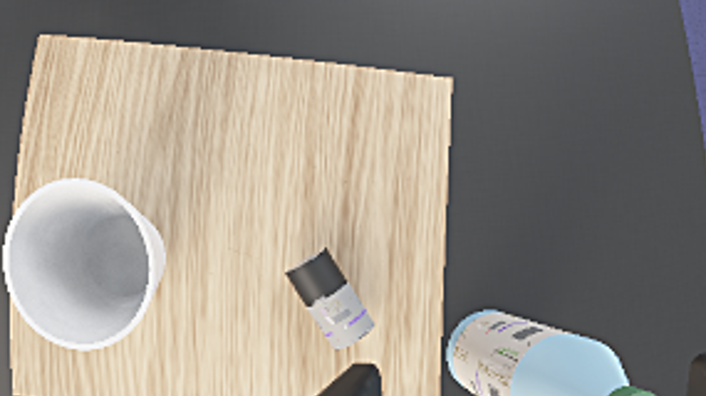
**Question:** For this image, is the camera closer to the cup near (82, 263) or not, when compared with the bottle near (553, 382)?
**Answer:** No

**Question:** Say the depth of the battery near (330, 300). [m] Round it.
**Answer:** 0.37 meters

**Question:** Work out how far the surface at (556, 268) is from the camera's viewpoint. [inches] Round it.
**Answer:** 17 inches

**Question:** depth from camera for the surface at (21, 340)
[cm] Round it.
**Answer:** 37 centimeters

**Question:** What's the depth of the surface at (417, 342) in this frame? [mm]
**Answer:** 411 millimeters

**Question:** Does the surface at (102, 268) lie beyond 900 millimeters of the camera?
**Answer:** No

